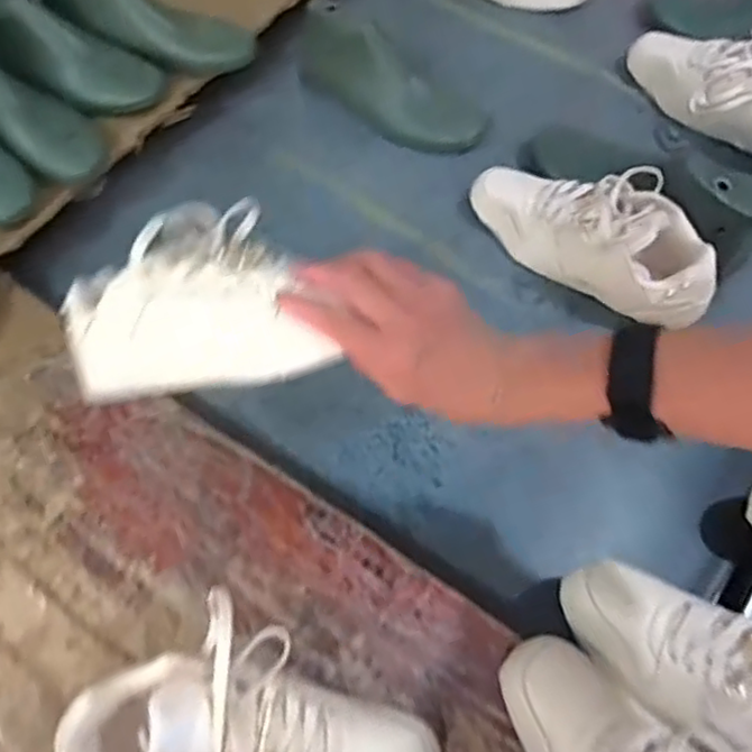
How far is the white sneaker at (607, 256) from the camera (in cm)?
74.4
